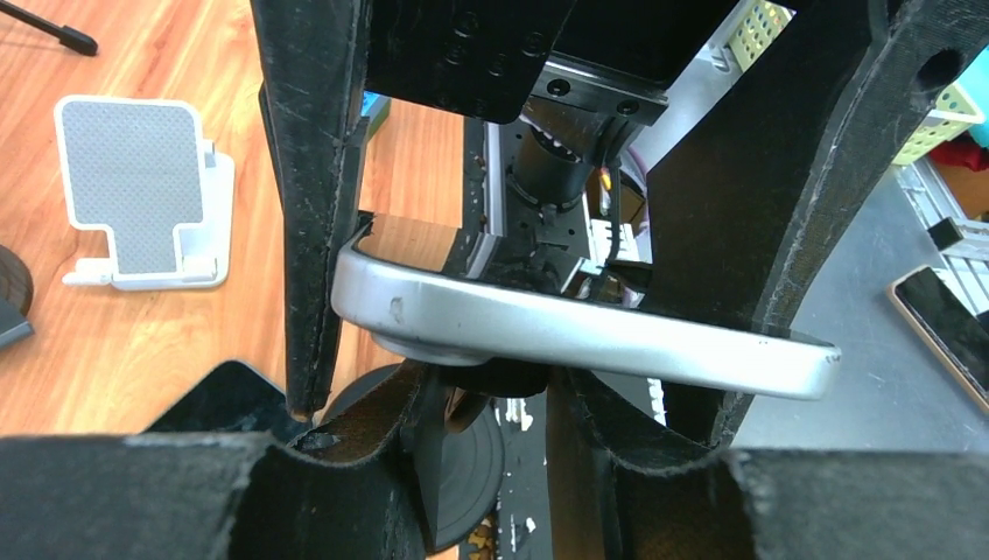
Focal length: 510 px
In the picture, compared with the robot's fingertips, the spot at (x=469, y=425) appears lower.
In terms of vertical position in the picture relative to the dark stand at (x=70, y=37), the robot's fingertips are further down.
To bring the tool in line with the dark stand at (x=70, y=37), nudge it left.
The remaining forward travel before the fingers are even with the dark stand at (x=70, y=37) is 30.0 cm.
